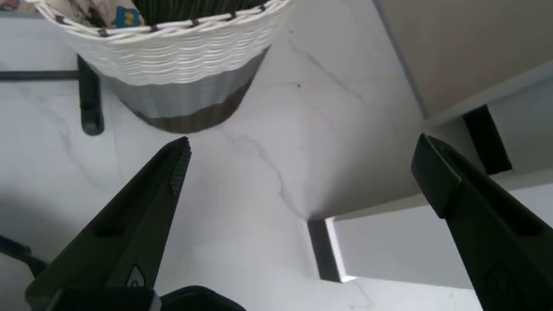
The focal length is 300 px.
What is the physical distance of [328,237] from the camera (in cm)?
69.1

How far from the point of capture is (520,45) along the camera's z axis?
0.781m

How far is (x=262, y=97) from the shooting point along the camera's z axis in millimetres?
827

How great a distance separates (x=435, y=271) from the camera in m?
0.445

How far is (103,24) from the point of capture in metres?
0.344

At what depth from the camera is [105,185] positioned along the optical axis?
634 millimetres

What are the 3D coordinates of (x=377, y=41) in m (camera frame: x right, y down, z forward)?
(0.361, -0.408, 1.059)

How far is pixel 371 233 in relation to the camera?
22.31 inches

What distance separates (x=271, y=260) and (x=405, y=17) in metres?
0.920

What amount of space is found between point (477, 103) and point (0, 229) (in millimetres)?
1206

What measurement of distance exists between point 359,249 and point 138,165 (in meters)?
0.507

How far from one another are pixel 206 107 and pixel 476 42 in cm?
81.8

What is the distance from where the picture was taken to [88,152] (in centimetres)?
63.7

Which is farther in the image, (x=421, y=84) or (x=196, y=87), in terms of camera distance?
(x=421, y=84)

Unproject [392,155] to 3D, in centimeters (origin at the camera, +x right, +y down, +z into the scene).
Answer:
(36.7, 0.0, 94.7)

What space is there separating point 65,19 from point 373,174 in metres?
0.811

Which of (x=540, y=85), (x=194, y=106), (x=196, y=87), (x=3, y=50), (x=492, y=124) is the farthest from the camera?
(x=492, y=124)

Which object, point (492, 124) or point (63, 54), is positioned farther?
point (492, 124)

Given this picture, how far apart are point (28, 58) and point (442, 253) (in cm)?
87.4

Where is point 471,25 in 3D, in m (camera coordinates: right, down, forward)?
(0.576, -0.384, 0.868)

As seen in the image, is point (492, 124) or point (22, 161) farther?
point (492, 124)

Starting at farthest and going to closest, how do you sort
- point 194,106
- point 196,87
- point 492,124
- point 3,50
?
point 492,124 → point 3,50 → point 194,106 → point 196,87

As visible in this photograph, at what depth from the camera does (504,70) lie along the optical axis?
2.704 ft
